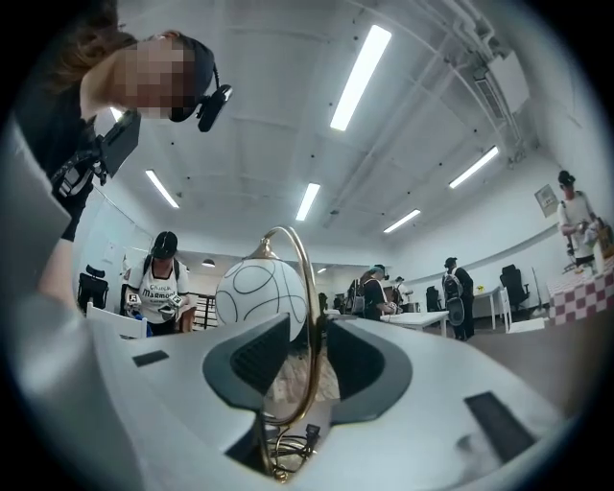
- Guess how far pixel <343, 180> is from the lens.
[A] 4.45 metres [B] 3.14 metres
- B
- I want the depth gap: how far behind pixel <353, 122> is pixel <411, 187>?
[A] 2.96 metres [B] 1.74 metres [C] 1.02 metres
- C
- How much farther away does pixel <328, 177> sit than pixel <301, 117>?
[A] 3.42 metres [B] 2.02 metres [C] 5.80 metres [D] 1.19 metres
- D
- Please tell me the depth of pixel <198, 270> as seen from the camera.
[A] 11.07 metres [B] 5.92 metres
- B
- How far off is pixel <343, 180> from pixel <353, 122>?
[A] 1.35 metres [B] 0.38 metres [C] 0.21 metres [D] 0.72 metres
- A
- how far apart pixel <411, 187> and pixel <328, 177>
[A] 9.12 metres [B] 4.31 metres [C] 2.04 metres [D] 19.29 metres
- C
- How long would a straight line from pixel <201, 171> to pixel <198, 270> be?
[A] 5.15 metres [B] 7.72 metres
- A
